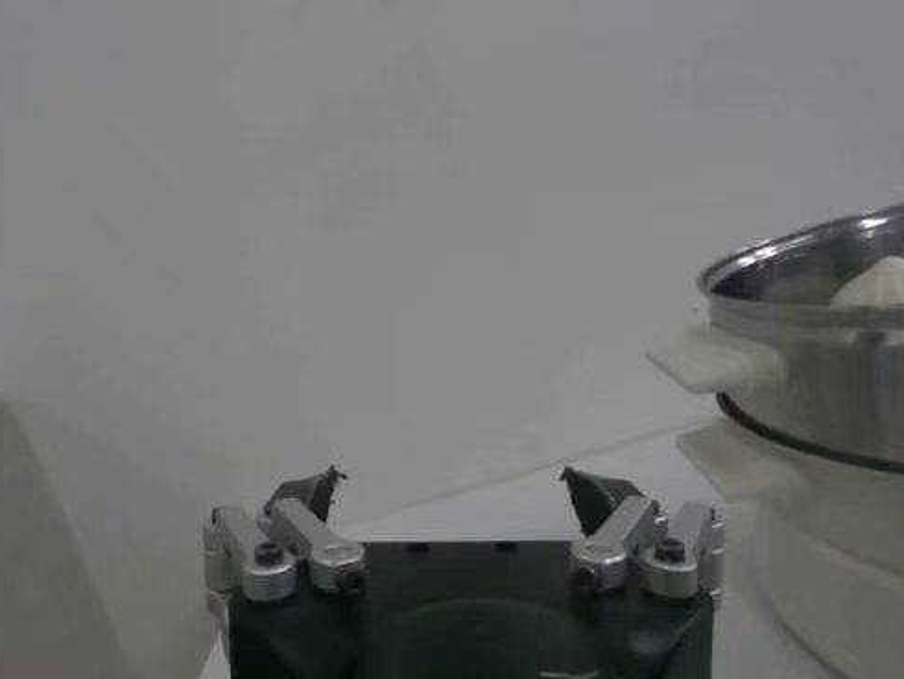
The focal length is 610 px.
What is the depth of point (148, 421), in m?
0.654
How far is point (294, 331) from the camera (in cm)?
64.3
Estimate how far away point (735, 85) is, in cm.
62.2
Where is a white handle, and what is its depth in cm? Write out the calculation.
Location: (714, 362)
Edges: (650, 358), (783, 358)
Span in the image = 783 − 650 = 133 px
True span ≈ 6.8 cm
Depth = focal length × true span / span in the image = 610 × 6.8 / 133 = 31.2 cm
